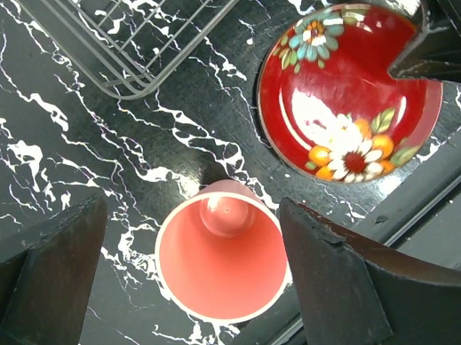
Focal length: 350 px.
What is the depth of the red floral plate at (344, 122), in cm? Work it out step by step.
Physical span ≈ 15.7 cm
Edge pixels: (308, 16), (385, 173)
Span in pixels = sqrt((385 - 308)^2 + (173 - 16)^2) = 175 px
Depth = focal length * physical span / span in pixels = 350 * 15.7 / 175 = 31.4 cm
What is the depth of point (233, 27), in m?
0.327
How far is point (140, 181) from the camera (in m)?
0.353
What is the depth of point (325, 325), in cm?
9.7
